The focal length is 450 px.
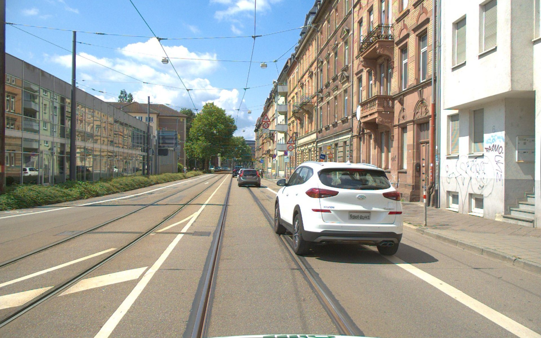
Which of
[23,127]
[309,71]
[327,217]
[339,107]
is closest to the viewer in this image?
[327,217]

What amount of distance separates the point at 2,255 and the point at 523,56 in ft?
41.2

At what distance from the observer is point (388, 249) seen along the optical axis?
813 centimetres

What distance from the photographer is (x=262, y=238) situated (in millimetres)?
9769

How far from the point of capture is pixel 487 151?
14.2 m

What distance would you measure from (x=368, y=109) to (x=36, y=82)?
780 inches

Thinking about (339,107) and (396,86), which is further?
(339,107)

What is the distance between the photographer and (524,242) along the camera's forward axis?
937 centimetres

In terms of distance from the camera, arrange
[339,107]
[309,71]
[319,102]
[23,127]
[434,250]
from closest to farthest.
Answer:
[434,250] < [23,127] < [339,107] < [319,102] < [309,71]

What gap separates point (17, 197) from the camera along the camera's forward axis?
1718 cm

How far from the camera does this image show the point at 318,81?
140 ft

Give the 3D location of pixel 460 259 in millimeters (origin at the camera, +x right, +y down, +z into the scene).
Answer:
(3299, 1584, 8080)

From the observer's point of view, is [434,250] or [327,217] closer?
[327,217]

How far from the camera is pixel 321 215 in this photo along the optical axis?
7.24 meters

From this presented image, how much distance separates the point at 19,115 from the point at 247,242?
71.7 feet

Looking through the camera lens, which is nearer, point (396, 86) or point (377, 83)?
point (396, 86)

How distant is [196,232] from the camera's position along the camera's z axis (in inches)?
420

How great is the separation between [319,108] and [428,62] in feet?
78.8

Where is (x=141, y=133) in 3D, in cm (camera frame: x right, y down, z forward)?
(-1746, -410, 5950)

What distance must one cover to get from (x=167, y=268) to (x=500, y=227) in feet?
29.9

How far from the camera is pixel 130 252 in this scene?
7899mm

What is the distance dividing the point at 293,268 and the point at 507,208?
8.85 m

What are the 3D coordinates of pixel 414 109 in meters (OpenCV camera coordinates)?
(6.14, -2.40, 20.10)
